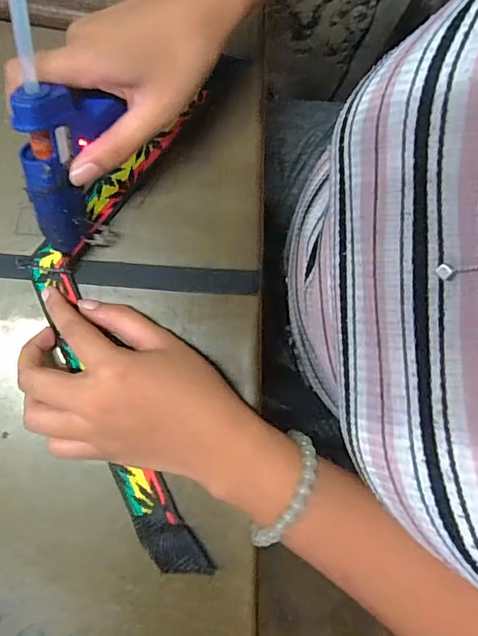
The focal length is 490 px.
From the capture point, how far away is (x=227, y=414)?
0.28 m

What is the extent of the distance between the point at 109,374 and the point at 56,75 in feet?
0.51

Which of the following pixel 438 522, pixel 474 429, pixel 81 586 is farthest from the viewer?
pixel 81 586

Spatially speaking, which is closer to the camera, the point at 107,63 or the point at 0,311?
the point at 107,63

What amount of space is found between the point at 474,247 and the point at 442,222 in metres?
0.02

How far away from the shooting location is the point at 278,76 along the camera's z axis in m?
0.82

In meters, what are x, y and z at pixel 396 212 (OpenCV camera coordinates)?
(0.064, -0.046, 0.214)

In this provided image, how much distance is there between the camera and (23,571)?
0.30 m

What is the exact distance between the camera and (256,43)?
1.092ft

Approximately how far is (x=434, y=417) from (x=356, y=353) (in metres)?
0.04

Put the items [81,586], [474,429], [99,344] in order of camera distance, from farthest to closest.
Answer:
[81,586], [99,344], [474,429]

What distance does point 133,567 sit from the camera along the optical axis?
0.31m

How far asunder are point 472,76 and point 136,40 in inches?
5.93

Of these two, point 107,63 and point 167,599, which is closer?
point 107,63

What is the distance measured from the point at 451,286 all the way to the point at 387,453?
0.07m

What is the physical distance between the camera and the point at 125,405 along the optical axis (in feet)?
0.87

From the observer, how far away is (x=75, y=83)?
0.22m

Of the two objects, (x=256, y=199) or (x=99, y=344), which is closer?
(x=99, y=344)

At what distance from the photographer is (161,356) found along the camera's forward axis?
279 millimetres

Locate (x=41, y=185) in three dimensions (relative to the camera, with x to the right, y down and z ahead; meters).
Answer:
(-0.105, -0.071, 0.239)

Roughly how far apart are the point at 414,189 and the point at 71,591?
287 mm

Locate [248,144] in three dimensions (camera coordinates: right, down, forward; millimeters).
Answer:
(6, -125, 337)

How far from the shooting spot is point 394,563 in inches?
11.65
